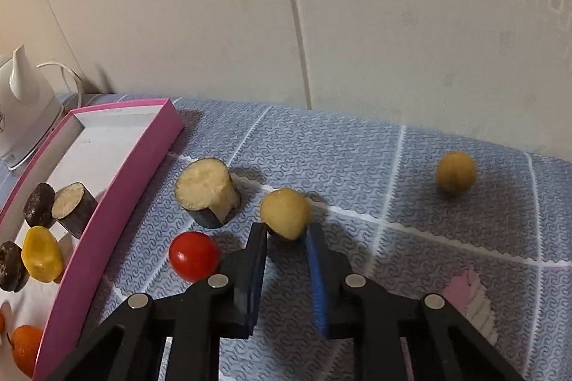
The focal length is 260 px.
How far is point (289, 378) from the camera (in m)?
0.09
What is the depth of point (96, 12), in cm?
21.5
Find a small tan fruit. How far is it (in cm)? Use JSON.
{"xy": [286, 213], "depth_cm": 11.9}
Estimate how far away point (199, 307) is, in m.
0.07
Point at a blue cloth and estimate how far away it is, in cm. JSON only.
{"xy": [377, 161], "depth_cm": 15.8}
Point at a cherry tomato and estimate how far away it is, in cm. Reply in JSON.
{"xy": [194, 255], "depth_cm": 11.3}
